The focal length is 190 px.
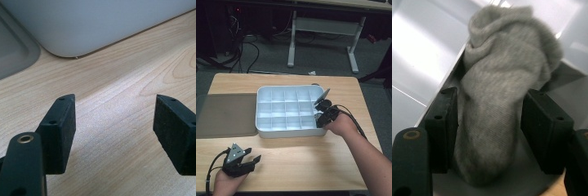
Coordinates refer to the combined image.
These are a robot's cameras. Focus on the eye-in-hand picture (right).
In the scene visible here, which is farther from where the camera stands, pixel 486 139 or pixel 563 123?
pixel 486 139

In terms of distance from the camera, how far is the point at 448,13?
0.140 meters

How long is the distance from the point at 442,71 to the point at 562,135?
0.102 metres

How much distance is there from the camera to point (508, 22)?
0.279 ft

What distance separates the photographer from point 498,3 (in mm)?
142

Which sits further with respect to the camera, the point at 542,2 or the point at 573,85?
the point at 542,2

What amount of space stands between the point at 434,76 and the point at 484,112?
6.7 centimetres

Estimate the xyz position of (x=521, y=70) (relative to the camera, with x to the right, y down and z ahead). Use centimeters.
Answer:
(1.4, -1.2, 8.8)

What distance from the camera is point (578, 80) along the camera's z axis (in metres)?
0.105

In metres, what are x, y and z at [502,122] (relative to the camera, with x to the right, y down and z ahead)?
(0.006, 0.011, 0.092)

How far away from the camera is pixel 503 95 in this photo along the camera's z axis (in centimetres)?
8.8

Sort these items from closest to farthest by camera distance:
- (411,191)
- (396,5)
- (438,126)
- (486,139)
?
(411,191), (438,126), (486,139), (396,5)

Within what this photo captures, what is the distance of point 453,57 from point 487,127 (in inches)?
2.78

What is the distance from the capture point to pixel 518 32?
86 millimetres

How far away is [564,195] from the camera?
171 mm

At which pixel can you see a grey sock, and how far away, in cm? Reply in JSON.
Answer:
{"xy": [500, 57], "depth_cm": 9.5}

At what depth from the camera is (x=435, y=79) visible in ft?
0.476
